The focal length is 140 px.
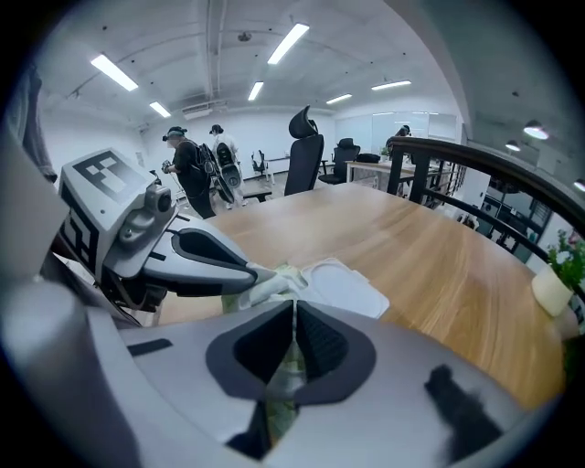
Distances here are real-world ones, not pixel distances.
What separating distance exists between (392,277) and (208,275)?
10.28 inches

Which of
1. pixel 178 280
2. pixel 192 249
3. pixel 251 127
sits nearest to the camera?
pixel 178 280

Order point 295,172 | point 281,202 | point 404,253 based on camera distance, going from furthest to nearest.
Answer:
1. point 295,172
2. point 281,202
3. point 404,253

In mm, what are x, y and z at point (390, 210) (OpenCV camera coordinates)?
(315, -78, 404)

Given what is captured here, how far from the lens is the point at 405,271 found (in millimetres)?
207

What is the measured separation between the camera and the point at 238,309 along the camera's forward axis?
0.118 meters

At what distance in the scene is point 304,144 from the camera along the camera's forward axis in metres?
0.778

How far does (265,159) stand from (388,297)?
5.720 m

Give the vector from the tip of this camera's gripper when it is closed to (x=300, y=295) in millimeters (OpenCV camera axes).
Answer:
(11, 7, 22)

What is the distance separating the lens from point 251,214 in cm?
46.9

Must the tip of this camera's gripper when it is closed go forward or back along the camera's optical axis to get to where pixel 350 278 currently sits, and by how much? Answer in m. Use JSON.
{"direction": "forward", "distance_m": 0.048}

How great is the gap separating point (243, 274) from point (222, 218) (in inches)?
16.46

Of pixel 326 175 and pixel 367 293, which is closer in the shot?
pixel 367 293

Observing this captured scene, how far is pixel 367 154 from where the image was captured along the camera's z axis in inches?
63.15

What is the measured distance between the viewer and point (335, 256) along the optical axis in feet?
0.853

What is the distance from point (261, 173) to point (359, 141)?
13.335ft

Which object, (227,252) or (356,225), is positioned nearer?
(227,252)

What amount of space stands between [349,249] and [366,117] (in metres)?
6.245

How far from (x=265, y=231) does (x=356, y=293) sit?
11.01 inches

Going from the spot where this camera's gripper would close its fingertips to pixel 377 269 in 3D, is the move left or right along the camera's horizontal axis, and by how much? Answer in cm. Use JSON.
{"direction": "right", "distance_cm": 15.1}

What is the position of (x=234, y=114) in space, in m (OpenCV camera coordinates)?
(-2.172, -4.228, 3.752)

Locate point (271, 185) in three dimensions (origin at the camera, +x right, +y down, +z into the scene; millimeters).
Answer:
(-766, -1571, 4252)

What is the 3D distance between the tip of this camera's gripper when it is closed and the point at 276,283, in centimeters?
3.4

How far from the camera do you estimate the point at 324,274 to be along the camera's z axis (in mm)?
160

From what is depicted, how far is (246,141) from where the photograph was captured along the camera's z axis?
435.9 cm

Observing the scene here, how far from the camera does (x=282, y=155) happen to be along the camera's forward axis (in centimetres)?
499.5
